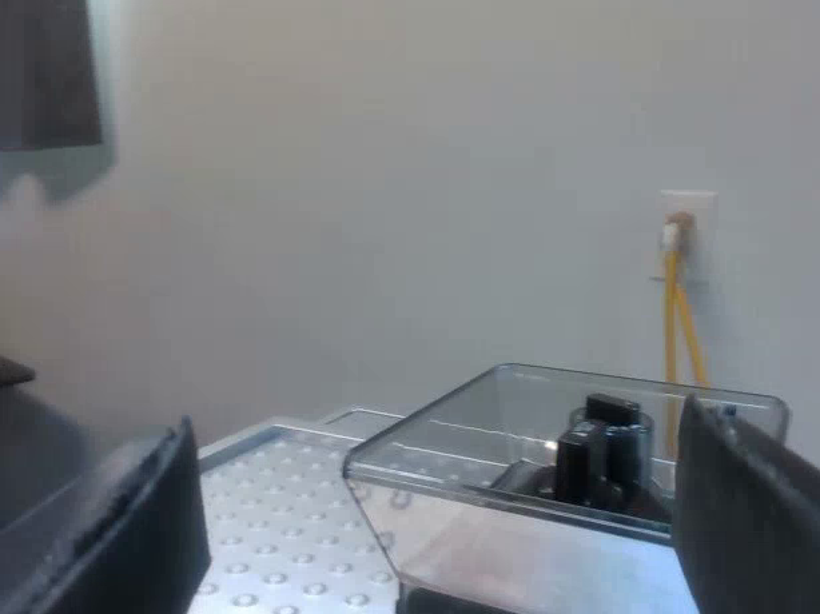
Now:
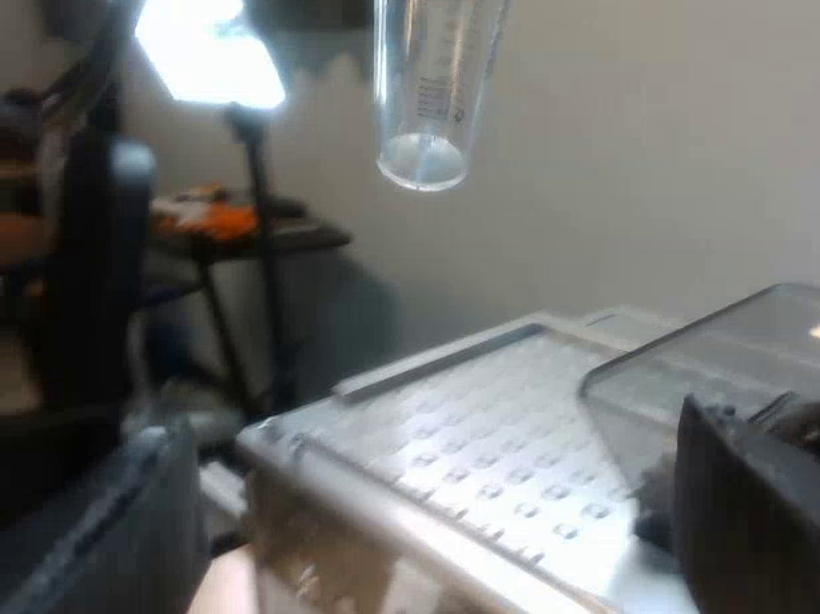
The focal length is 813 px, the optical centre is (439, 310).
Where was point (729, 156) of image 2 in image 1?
[428, 276]
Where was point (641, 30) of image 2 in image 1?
[342, 162]
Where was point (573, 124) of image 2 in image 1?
[282, 248]
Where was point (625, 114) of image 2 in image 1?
[332, 238]
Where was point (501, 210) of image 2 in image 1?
[211, 333]
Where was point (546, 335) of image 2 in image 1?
[284, 439]
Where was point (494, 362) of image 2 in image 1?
[234, 469]
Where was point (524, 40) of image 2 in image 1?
[228, 168]
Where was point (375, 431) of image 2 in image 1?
hidden
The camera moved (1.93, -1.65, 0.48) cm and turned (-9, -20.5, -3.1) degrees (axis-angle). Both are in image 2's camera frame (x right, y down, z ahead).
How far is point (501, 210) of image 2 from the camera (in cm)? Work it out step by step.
Same point in image 1: (211, 333)
Lens distortion: small
With the camera's turn undone = (211, 333) rotated by (9, 20.5, 3.1) degrees = (510, 201)
Parallax in x = 510 - 501 = 9 px, too small to triangulate
Estimated depth ≈ 149.7 cm
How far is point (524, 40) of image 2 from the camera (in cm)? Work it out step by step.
Same point in image 1: (228, 168)
Lens distortion: small
With the camera's turn undone = (228, 168) rotated by (9, 20.5, 3.1) degrees = (533, 32)
Parallax in x = 533 - 524 = 9 px, too small to triangulate
Estimated depth ≈ 135.5 cm
